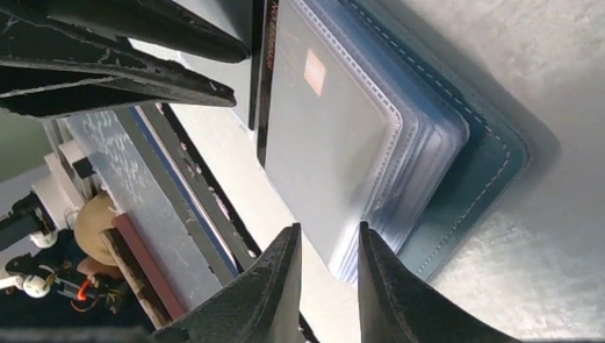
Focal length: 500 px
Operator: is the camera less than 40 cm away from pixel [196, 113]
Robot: Yes.
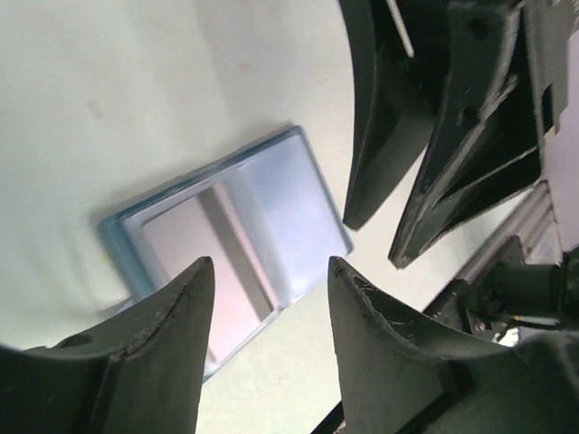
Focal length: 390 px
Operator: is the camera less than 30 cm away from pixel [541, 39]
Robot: Yes.
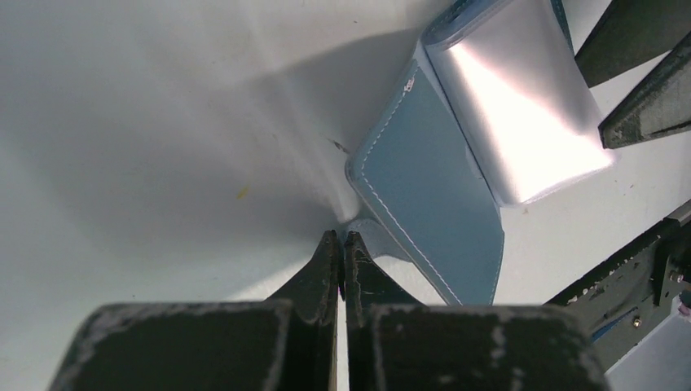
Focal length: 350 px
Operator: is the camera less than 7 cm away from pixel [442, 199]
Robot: No.
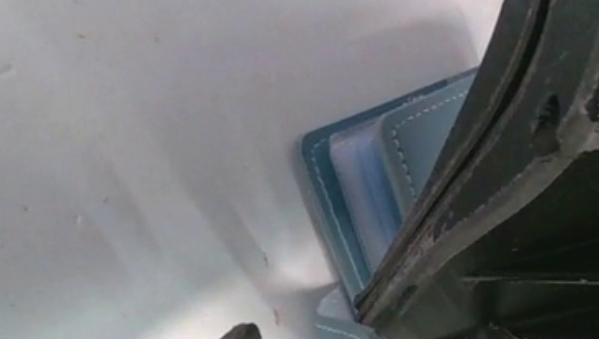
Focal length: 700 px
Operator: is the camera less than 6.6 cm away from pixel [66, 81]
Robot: No.
